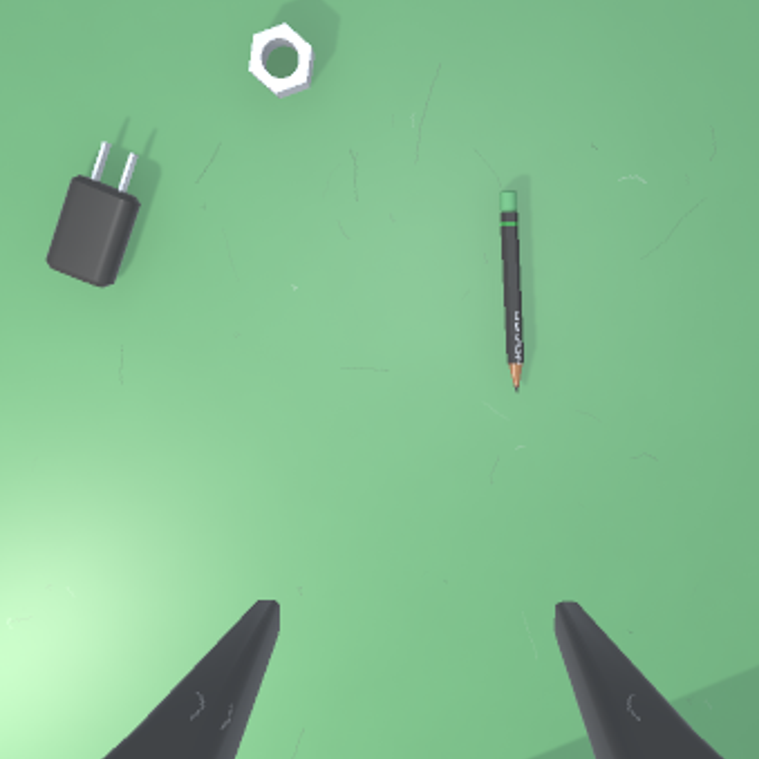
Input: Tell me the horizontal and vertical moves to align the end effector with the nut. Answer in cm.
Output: Left by 6.9 cm, up by 15.6 cm.
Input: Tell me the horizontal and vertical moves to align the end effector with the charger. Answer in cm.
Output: Left by 14.7 cm, up by 8.0 cm.
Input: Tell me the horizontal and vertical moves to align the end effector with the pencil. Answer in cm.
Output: Right by 4.4 cm, up by 5.4 cm.
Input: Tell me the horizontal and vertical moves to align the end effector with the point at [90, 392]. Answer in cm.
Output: Left by 16.3 cm, up by 0.0 cm.
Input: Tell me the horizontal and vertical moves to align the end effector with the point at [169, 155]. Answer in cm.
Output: Left by 11.7 cm, up by 11.3 cm.
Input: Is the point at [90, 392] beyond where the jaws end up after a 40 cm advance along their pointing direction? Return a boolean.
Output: False
